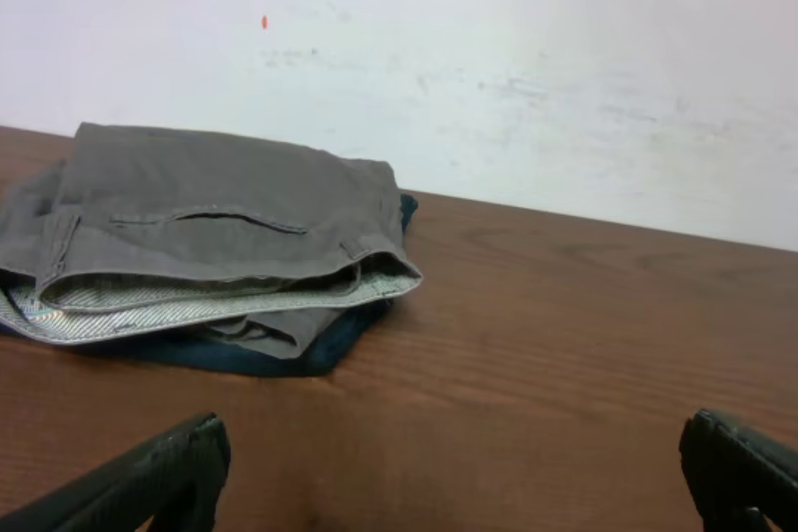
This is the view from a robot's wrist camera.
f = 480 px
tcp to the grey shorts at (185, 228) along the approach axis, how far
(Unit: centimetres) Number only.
22.2
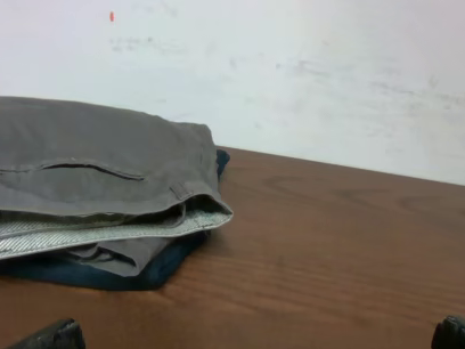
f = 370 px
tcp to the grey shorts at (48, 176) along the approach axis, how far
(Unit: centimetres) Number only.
22.1
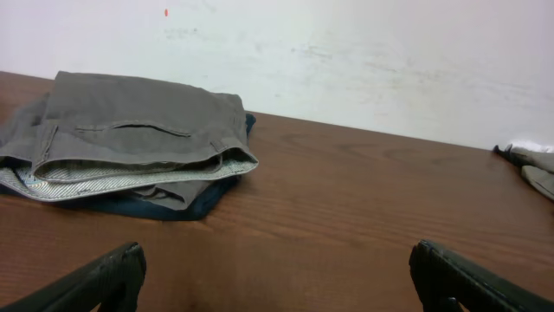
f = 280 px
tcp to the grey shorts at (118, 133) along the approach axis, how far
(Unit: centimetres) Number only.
22.1
